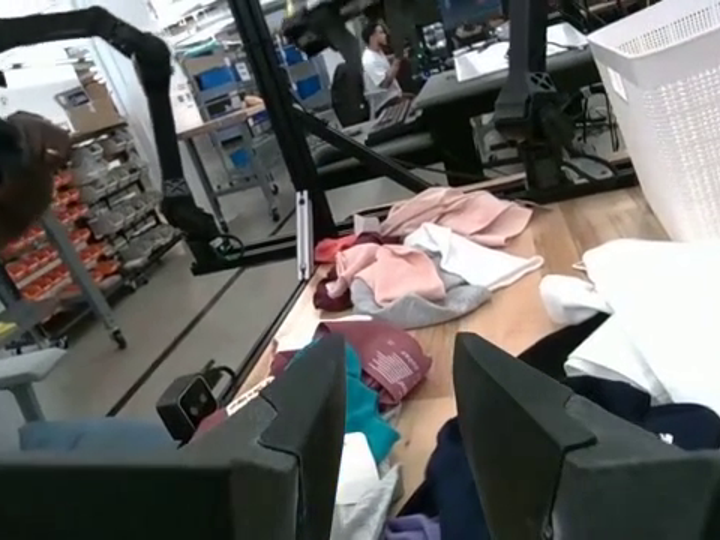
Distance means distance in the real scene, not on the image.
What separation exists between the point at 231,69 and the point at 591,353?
508.2 centimetres

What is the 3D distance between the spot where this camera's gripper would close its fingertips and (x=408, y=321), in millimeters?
407

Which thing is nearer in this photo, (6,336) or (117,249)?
(6,336)

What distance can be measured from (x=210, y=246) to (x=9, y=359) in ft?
1.871

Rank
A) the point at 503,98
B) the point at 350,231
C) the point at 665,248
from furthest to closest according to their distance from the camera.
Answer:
the point at 350,231 → the point at 503,98 → the point at 665,248

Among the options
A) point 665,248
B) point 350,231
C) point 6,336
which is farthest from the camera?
point 6,336

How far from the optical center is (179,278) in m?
3.844

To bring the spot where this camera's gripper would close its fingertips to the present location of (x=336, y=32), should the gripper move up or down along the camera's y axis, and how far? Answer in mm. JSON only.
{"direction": "up", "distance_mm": 265}

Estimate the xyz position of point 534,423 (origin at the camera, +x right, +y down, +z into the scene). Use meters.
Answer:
(0.024, 0.021, 0.067)

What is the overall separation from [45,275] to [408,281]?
11.007 ft

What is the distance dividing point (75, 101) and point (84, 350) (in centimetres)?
195.4

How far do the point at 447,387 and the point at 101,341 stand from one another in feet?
10.546

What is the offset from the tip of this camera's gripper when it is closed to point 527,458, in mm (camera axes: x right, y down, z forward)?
(16, 8, -39)

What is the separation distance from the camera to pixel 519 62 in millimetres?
667

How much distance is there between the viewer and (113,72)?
3895 millimetres

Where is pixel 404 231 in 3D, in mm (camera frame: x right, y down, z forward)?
(61, -53, 676)

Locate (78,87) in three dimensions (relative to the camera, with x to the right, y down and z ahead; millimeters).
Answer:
(-2174, -1406, 3679)

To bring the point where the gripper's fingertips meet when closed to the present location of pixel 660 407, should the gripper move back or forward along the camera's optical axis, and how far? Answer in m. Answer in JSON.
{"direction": "forward", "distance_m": 0.131}

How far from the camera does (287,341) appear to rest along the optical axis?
56.7cm

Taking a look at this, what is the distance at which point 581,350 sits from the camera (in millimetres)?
351

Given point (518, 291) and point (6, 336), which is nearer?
point (518, 291)

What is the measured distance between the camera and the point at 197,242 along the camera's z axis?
88.4cm

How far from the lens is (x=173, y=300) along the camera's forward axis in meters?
3.395

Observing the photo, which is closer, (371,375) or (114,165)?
(371,375)

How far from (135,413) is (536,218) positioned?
2.065 meters

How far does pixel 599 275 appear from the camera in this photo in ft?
1.346

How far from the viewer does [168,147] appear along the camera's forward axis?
820 millimetres
